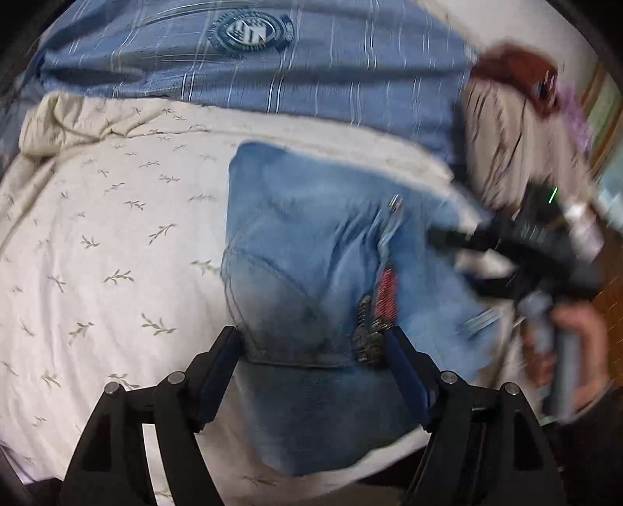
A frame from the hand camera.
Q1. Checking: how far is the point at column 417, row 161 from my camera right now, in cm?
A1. 40.7

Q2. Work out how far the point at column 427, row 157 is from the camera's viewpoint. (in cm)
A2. 44.3

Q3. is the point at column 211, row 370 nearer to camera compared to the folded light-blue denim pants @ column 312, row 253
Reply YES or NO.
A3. YES

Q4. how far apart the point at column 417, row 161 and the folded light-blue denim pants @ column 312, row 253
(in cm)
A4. 39.8

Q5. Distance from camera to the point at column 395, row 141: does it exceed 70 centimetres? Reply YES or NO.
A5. NO

